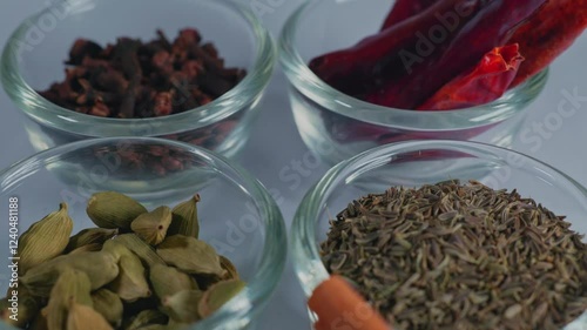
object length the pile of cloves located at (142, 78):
5 cm.
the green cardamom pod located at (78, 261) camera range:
23 cm.
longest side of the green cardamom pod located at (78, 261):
2 cm.
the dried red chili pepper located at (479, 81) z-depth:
26 cm.
